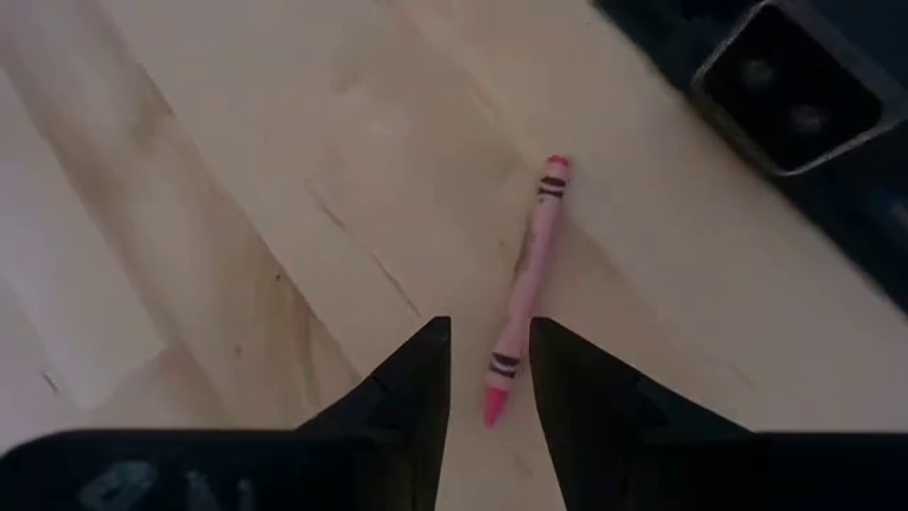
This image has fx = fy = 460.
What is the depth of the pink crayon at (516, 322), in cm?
15.5
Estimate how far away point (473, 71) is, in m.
0.170
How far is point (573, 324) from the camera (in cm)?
15.4
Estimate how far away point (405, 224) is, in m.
0.165
